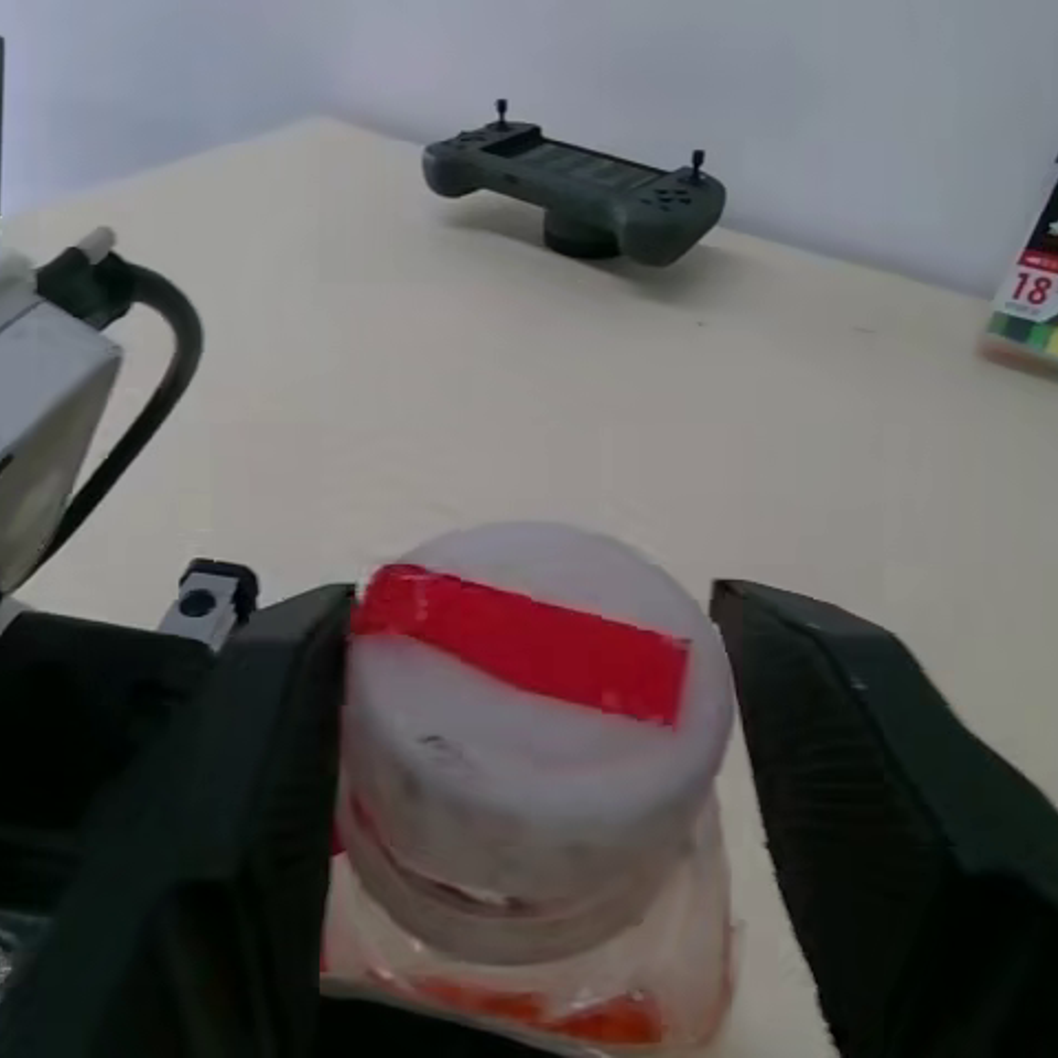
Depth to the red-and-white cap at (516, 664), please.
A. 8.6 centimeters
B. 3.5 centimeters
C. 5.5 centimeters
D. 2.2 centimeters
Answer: A
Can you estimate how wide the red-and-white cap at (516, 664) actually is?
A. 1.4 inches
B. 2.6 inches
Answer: A
